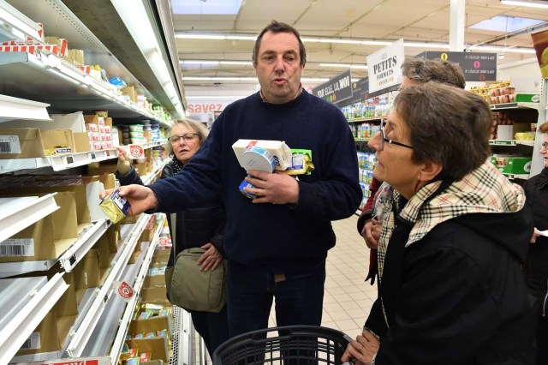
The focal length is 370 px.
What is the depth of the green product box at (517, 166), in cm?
410.9
